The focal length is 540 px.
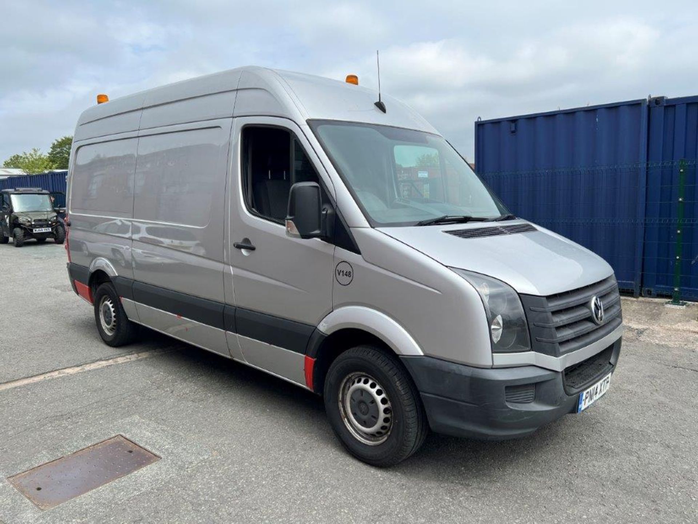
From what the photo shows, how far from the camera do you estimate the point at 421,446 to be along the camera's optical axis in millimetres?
3490

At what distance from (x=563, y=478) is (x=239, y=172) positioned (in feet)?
9.64

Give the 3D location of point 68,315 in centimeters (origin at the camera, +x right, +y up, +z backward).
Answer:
(-388, -74, -750)

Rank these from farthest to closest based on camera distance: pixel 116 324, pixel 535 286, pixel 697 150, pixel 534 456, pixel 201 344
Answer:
pixel 697 150 > pixel 116 324 > pixel 201 344 > pixel 534 456 > pixel 535 286

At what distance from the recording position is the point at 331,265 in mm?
3334

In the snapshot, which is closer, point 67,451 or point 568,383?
point 568,383

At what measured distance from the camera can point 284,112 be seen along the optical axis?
3639 millimetres

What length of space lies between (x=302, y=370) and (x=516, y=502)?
5.00 feet

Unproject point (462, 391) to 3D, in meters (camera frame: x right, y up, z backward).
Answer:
(0.59, -0.68, -2.84)

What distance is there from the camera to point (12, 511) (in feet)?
9.57

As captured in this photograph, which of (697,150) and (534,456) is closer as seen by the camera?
(534,456)

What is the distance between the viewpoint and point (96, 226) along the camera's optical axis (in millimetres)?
5746

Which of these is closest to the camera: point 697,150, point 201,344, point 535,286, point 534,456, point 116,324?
point 535,286

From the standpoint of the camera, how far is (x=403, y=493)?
305 centimetres

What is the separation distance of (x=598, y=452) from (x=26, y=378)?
479 cm

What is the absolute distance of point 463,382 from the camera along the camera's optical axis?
2.82 metres

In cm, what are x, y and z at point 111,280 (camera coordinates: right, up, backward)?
(-246, -19, -561)

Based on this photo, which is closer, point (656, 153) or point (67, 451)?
point (67, 451)

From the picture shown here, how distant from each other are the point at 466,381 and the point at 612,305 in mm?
1321

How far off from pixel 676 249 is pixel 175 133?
21.3ft

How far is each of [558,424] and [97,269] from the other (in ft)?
15.6

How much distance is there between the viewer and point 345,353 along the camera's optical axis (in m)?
3.34

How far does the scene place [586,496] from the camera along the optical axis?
9.85 feet
